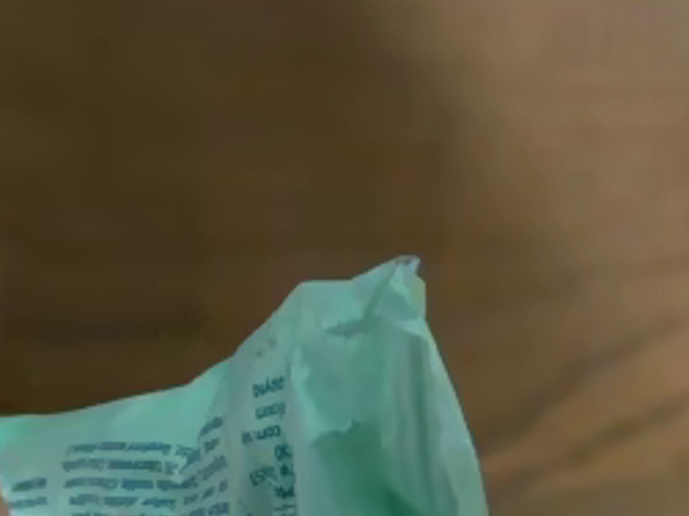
Estimate depth: the surface at <130, 185>. In cm, please.
18.4
What depth does the camera see the surface at <42, 492> at? In cm, please.
13.7
Could you figure out which of the surface at <533, 391> and the surface at <369, 418> is farther away?
surface at <533, 391>
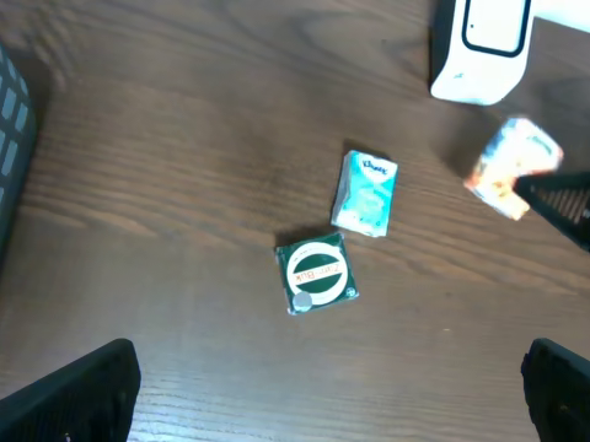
Estimate depth: the surface at <433, 286>. In cm, please.
40.1
What depth does the camera see the surface at <384, 254> at? In cm, please.
40.0
Could you figure out which of the surface at <412, 397> and the surface at <380, 23> is farther away?
surface at <380, 23>
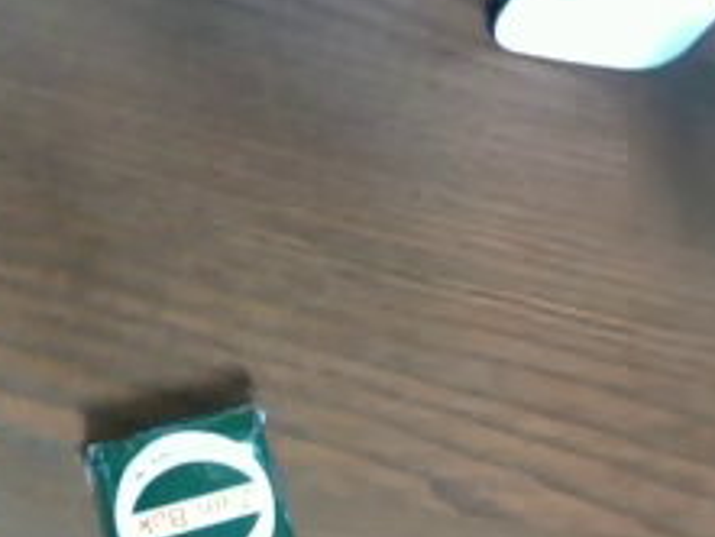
Estimate depth: the surface at <402, 347>. In cm, please.
42.3
What depth does the camera see the surface at <299, 79> at? In cm, please.
44.2
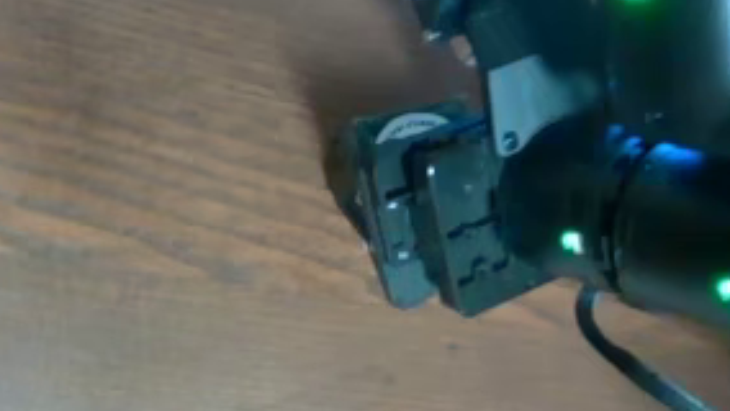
Estimate depth: the surface at <651, 355>. In cm, please.
47.7
What depth does the camera see the surface at <273, 245> at? In cm, please.
40.2
